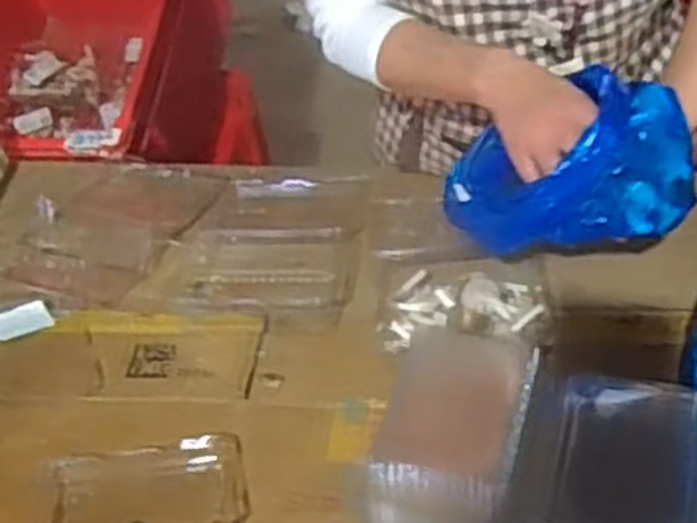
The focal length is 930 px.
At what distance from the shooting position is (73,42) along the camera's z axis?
1.77m

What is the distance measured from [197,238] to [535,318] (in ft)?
1.33

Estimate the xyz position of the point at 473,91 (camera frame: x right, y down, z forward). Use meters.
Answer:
(0.105, -0.141, 0.801)

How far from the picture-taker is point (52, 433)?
0.87 metres

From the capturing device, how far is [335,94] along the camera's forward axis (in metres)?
2.54

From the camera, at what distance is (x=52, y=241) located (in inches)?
42.51

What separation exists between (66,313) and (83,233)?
0.432 feet

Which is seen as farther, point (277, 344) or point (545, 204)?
point (277, 344)

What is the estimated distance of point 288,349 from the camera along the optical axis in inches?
36.43

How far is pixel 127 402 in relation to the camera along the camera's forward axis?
35.05 inches

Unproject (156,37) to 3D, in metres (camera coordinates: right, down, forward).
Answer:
(-0.258, -0.297, 1.296)

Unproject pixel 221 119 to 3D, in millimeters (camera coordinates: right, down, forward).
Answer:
(-218, -238, 1634)

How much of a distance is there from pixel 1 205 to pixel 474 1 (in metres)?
0.63

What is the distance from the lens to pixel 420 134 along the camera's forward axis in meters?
1.05

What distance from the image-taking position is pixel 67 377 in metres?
0.92

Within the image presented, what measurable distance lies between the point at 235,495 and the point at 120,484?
109mm

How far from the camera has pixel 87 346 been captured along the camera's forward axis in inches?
37.69

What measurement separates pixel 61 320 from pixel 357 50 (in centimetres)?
41.3

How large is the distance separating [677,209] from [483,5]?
0.26m

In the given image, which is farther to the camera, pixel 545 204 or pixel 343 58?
pixel 343 58
